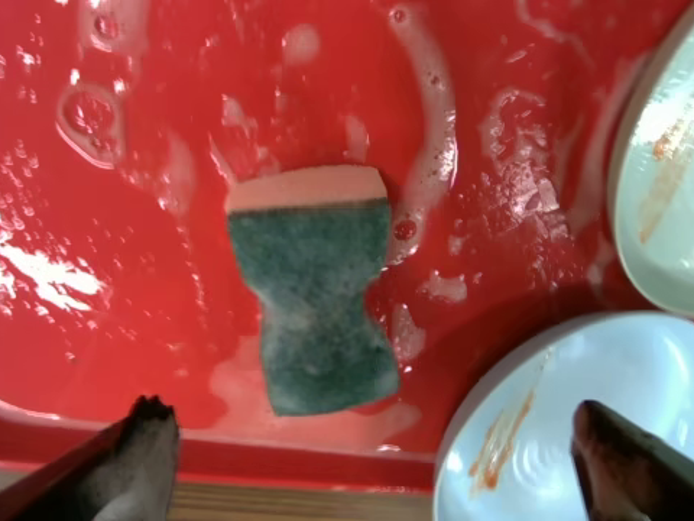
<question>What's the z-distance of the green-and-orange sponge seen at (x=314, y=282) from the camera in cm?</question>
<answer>Maybe 16.5 cm.</answer>
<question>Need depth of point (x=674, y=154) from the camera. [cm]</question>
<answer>Point (x=674, y=154) sits about 19.5 cm away.</answer>
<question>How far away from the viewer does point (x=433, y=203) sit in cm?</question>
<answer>Close to 19.3 cm.</answer>
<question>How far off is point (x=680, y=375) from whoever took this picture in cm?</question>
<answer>It's about 25.4 cm away.</answer>
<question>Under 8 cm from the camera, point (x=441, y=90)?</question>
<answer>nope</answer>
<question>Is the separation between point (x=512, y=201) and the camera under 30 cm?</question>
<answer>yep</answer>
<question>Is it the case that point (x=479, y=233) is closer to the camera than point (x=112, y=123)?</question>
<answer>nope</answer>
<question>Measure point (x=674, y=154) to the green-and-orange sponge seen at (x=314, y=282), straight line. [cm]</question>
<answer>Roughly 16.7 cm in a straight line.</answer>
